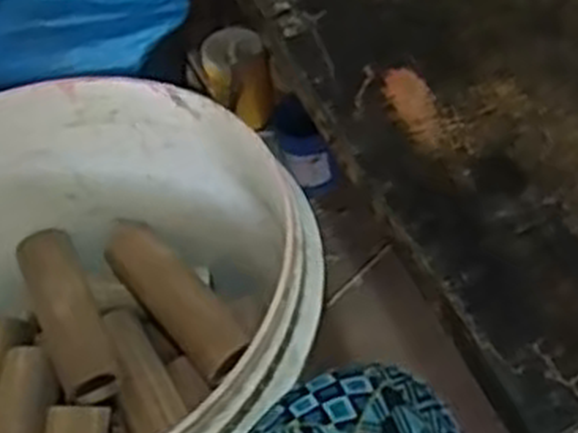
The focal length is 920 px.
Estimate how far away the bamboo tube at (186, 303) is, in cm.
88.5
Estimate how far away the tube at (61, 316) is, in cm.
86.5
